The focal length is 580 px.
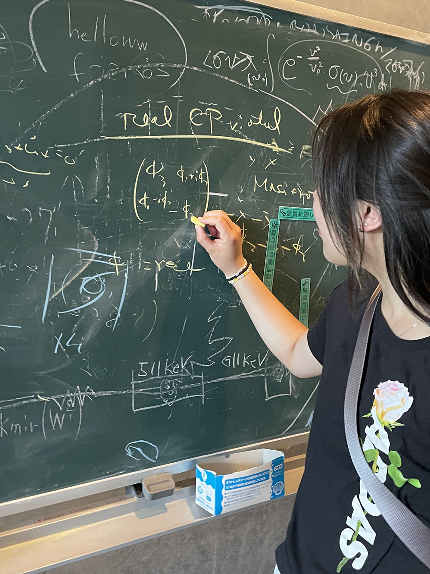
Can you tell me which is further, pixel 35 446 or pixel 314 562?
pixel 35 446

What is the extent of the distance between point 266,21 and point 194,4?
0.74 ft

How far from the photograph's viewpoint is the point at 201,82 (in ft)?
4.71

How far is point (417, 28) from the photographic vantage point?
1944mm

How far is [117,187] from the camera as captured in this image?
1.38 meters

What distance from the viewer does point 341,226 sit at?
103 cm

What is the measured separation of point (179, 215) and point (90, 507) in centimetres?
82

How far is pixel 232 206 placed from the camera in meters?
1.55

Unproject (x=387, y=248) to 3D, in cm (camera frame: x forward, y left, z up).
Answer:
(98, -30, 7)

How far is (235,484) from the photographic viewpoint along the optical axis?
5.30 ft

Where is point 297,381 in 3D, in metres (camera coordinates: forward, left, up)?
(1.82, -0.26, -0.29)

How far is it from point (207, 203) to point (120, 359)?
1.50 ft

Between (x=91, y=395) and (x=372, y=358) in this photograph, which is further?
(x=91, y=395)

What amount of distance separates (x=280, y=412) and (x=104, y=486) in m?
0.57

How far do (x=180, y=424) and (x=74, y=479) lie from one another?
0.31m

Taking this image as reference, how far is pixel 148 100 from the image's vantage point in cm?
137

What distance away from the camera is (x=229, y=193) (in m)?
1.54

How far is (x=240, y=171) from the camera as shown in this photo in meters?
1.55

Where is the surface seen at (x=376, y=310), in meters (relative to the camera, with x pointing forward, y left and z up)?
(1.15, -0.32, -0.05)

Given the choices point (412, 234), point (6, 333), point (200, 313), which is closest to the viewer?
point (412, 234)

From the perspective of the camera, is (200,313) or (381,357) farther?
(200,313)

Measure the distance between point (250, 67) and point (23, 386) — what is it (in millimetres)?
989

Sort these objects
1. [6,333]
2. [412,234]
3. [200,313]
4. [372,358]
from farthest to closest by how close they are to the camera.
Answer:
1. [200,313]
2. [6,333]
3. [372,358]
4. [412,234]
